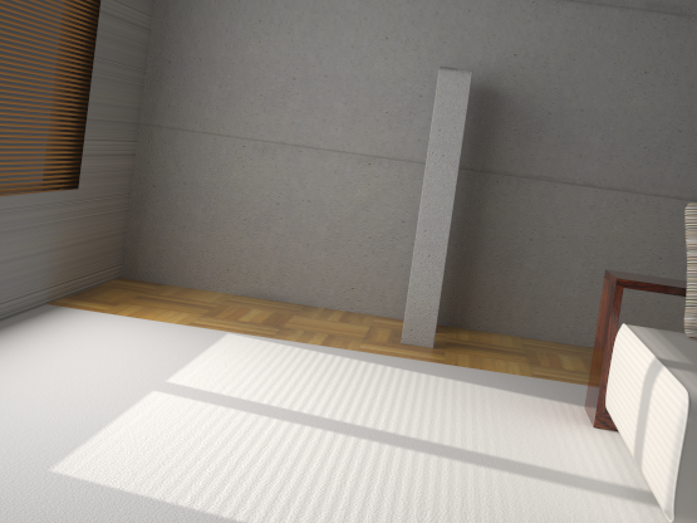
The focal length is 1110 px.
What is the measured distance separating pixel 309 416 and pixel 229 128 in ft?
11.2

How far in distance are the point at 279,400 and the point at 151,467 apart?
1208 mm

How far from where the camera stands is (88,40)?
6.74 meters

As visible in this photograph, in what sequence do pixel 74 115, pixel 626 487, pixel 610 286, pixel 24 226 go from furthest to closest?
1. pixel 74 115
2. pixel 24 226
3. pixel 610 286
4. pixel 626 487

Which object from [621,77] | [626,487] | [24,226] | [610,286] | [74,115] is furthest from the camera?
[621,77]

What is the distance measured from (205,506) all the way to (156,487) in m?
0.21

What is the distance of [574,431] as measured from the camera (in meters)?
5.11

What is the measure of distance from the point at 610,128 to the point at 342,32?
194cm

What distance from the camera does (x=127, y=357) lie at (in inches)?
213

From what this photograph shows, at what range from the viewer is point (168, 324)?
638cm

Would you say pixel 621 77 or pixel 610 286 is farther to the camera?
pixel 621 77

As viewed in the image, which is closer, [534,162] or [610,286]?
[610,286]

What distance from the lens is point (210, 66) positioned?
302 inches

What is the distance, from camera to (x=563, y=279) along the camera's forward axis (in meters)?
7.56

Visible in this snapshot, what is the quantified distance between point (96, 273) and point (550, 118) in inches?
126

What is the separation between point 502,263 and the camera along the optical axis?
24.9 ft

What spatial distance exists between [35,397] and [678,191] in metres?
4.66

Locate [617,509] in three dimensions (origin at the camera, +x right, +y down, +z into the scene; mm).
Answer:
(972, 895, 4023)

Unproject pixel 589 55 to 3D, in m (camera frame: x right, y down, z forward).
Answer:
(1.63, -1.39, 7.40)

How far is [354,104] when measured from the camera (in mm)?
7592

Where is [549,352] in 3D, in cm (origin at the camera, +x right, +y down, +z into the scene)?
(130, 59, 716)

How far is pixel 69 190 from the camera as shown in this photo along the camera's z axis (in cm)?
659

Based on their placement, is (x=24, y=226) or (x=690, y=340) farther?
(x=24, y=226)
